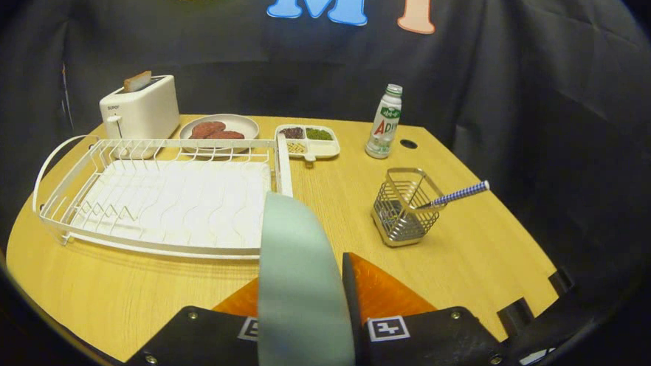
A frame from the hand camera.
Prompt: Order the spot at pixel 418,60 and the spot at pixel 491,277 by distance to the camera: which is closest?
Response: The spot at pixel 491,277.

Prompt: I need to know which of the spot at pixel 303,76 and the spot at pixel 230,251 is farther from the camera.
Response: The spot at pixel 303,76.

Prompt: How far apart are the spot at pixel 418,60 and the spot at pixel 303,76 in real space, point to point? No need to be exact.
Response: 46cm.

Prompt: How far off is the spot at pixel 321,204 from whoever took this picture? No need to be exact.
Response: 41cm.

